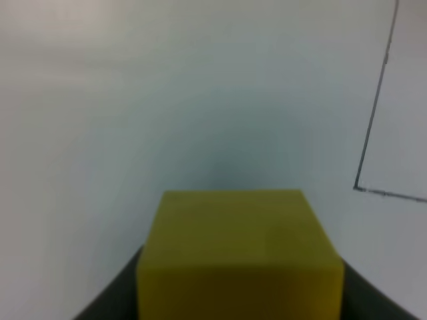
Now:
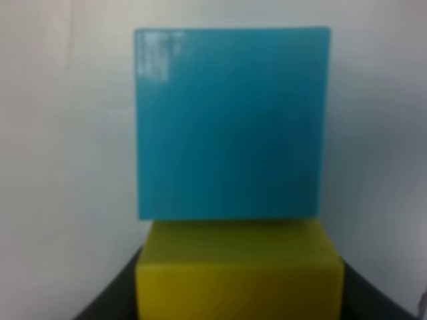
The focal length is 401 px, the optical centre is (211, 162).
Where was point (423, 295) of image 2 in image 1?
on the gripper
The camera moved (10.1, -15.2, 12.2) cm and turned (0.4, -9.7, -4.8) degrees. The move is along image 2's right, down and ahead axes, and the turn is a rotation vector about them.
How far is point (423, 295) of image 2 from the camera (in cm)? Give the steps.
In image 1: it moves with the camera, so can't triangulate
Estimated depth ~ 8.4 cm
